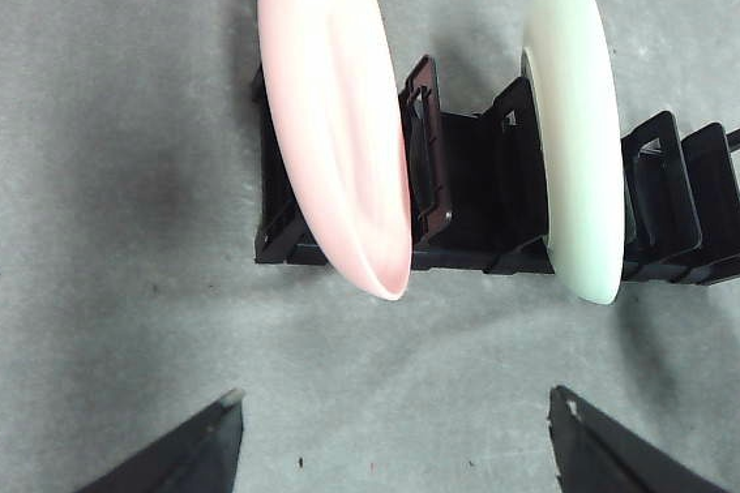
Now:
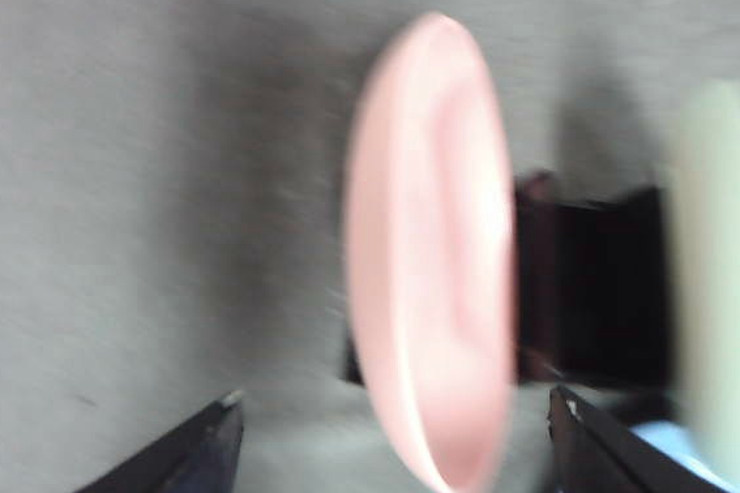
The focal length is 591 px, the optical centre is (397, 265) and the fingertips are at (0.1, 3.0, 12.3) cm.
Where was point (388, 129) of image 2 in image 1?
out of view
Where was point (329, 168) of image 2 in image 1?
[229, 74]
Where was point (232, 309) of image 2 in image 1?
[145, 194]
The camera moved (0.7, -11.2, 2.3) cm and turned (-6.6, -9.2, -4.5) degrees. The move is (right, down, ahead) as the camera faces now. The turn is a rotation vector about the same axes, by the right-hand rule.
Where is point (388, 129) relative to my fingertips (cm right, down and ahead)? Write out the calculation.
Match in image 1: out of view, so can't triangulate
Depth by eye ≈ 19.2 cm
Right of the camera = (x - centre x) * depth / focal length = (388 - 397) * 19.2 / 591 = -0.3 cm
Down from the camera = (y - centre y) * depth / focal length = (129 - 265) * 19.2 / 591 = -4.4 cm
From the fingertips = (right, down, depth) - fingertips = (-0.3, -4.4, 19.2) - (0.1, 3.0, 12.3) = (-0.4, -7.4, 6.9) cm
Between the fingers? no
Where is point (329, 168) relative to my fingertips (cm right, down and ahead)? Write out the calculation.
Match in image 1: (229, 74)
Lens distortion: small
With the camera's turn undone = (229, 74) rotated by (6.6, 9.2, 4.5) degrees = (341, -7)
Parallax in y = -7 - 168 = -175 px
Pixels from centre = -7 - 265 = -272 px
Depth = (focal length * move down - pixels from centre * move ahead) / parallax = (591 * (-11.2) - (-272) * 2.3) / (-175) = (-6619.2 - (-625.6)) / (-175) = -5993.6 / (-175) = 34.2 cm
Right of the camera = (x - centre x) * depth / focal length = (329 - 397) * 34.2 / 591 = -3.9 cm
Down from the camera = (y - centre y) * depth / focal length = (168 - 265) * 34.2 / 591 = -5.6 cm
From the fingertips = (right, down, depth) - fingertips = (-3.9, -5.6, 34.2) - (0.1, 3.0, 12.3) = (-4.0, -8.6, 21.9) cm
Between the fingers? no
